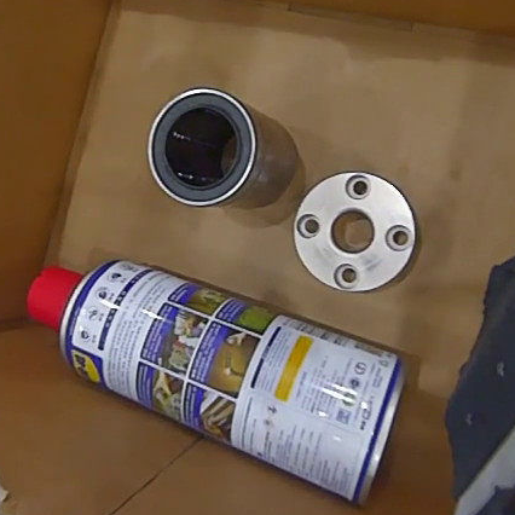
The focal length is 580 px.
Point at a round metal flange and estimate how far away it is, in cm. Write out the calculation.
Position in the image: (352, 230)
Edge pixels: (345, 172), (364, 290)
Size in pixels = √((364 − 345)² + (290 − 172)²) = 120 px
Real size ≈ 5.6 cm
Distance = focal length × real size / size in pixels = 580 × 5.6 / 120 = 27.1 cm
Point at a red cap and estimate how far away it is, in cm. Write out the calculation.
Position in the image: (51, 288)
Edge pixels: (37, 322), (64, 268)
Size in pixels = √((64 − 37)² + (322 − 268)²) = 60 px
Real size ≈ 3.1 cm
Distance = focal length × real size / size in pixels = 580 × 3.1 / 60 = 30.0 cm
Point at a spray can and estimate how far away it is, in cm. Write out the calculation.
Position in the image: (293, 394)
Edge pixels: (184, 425), (240, 299)
Size in pixels = √((240 − 184)² + (425 − 299)²) = 138 px
Real size ≈ 6.2 cm
Distance = focal length × real size / size in pixels = 580 × 6.2 / 138 = 26.1 cm
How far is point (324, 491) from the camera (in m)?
0.26
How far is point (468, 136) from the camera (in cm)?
27.0
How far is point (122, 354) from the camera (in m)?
0.27
